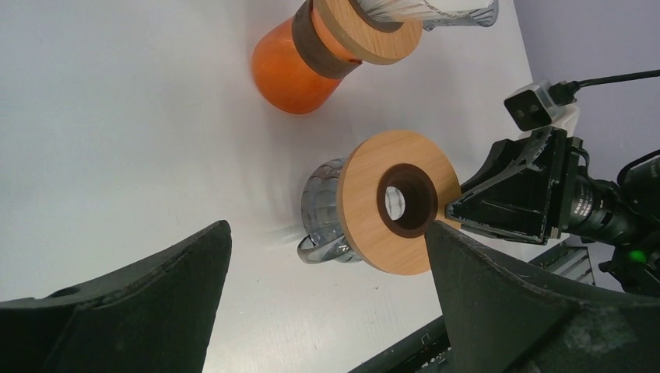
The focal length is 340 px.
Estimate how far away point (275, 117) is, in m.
0.345
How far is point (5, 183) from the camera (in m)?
0.224
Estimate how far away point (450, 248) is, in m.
0.120
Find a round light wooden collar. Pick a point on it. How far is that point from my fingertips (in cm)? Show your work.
Where the fingertips would meet: pixel (328, 227), depth ≈ 14.9 cm
Round light wooden collar: pixel (397, 159), depth ≈ 28.1 cm
Ahead = object depth − fingertip depth = 28.1 − 14.9 = 13.2 cm
Right of the fingertips ≈ 5.7 cm
Down from the fingertips ≈ -4.1 cm
Total distance = √(ahead² + right² + down²) = √(13.2² + 5.7² + (-4.1)²) = 15.0 cm
